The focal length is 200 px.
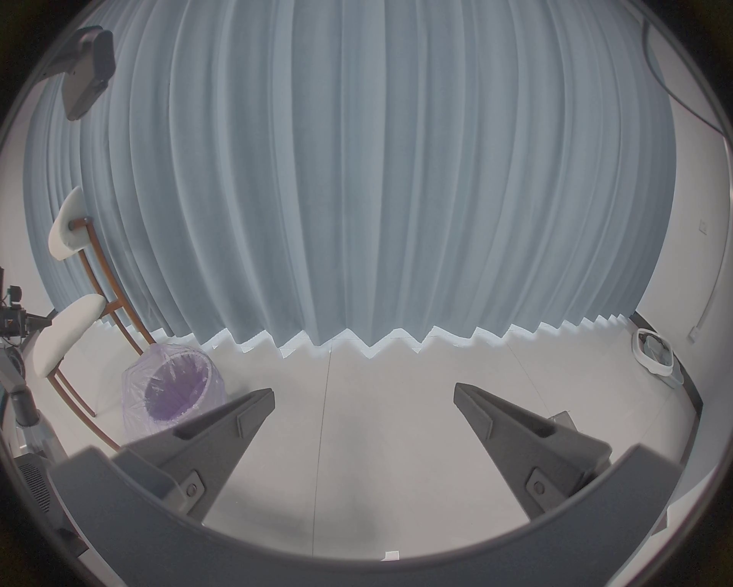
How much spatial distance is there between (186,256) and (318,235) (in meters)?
0.538

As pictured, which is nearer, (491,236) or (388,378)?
(491,236)

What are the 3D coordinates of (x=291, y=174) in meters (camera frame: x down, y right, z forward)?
(-0.289, -0.181, 0.418)

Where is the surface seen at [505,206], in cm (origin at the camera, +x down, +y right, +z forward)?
(-26.0, 41.4, 48.3)

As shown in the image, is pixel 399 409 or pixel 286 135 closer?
pixel 286 135

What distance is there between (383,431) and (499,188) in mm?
765

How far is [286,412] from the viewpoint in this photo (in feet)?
1.819

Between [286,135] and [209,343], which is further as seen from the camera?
[209,343]

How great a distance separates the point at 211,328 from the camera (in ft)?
2.444

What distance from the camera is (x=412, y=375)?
63.9 cm

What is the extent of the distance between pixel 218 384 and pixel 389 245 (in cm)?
60.2

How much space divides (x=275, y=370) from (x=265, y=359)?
82mm

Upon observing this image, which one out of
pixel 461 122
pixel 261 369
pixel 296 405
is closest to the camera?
pixel 461 122

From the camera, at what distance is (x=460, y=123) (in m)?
0.364

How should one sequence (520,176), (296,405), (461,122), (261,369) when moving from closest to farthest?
(461,122), (520,176), (296,405), (261,369)

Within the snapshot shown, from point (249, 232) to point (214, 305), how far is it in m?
0.452

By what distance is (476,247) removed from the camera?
22.36 inches

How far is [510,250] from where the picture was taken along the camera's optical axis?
0.570m

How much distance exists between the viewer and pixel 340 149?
1.527 feet

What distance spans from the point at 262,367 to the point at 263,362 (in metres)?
0.029

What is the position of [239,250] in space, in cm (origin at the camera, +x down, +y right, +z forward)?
(-14.4, -42.1, 58.6)

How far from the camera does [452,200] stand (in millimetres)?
474

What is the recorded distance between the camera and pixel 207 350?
0.739 metres
